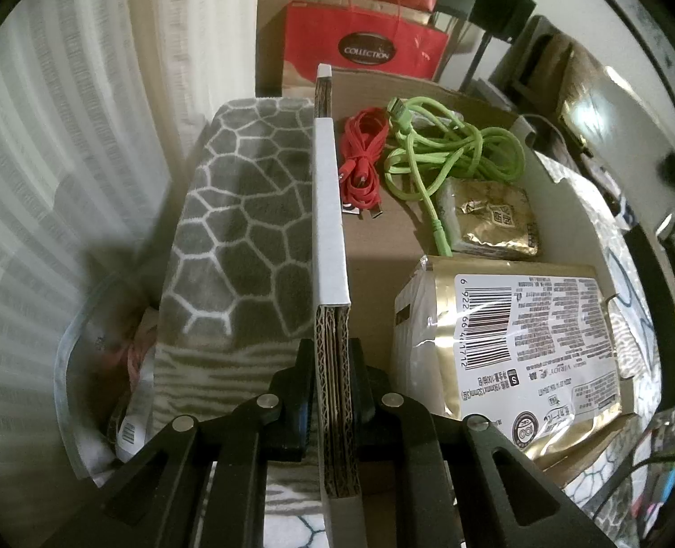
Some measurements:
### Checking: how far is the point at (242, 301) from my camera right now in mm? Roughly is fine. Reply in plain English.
Looking through the camera, the point at (242, 301) is about 143 mm away.

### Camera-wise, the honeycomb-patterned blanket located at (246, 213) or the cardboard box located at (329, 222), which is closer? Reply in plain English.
Between the honeycomb-patterned blanket located at (246, 213) and the cardboard box located at (329, 222), the lens is nearest to the cardboard box.

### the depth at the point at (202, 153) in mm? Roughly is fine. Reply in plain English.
The image puts the point at (202, 153) at a depth of 188 mm.

